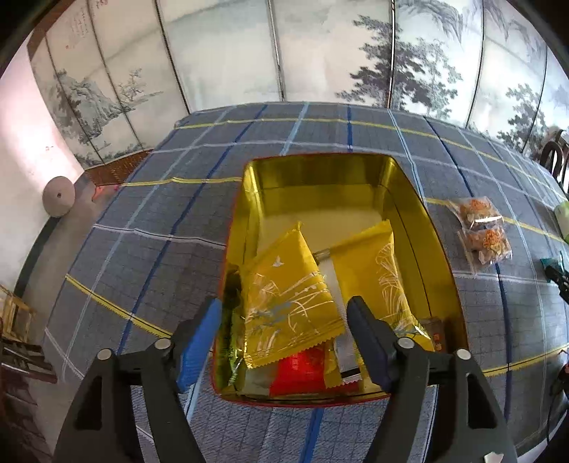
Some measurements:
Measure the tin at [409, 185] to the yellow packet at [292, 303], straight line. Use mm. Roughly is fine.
Approximately 168 mm.

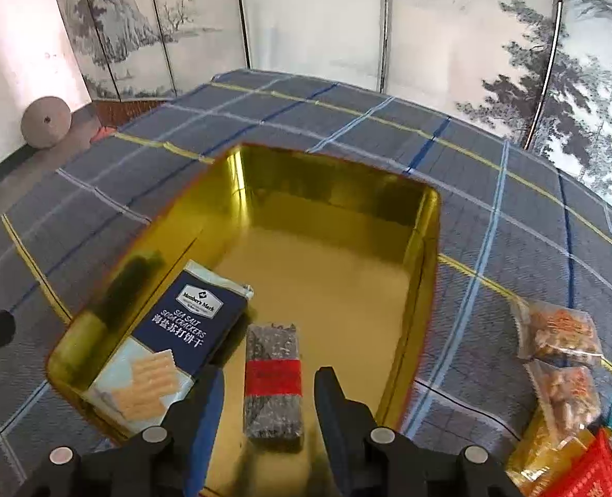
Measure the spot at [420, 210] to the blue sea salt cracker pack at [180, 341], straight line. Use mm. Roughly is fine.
Approximately 198 mm.

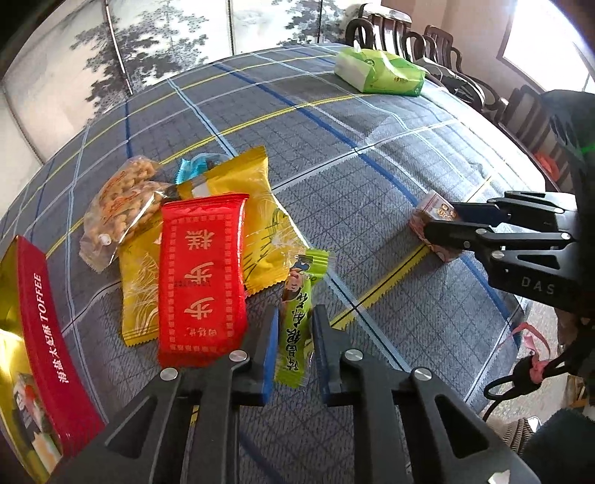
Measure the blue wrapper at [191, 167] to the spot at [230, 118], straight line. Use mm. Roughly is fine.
Approximately 116 mm.

